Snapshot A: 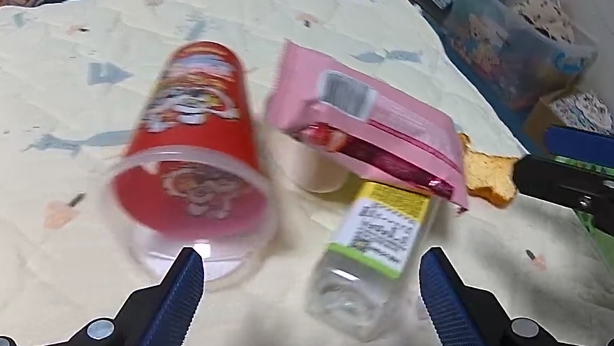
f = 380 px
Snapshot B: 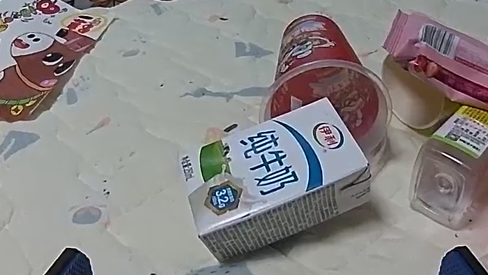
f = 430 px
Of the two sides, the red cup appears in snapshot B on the right.
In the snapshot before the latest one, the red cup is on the left.
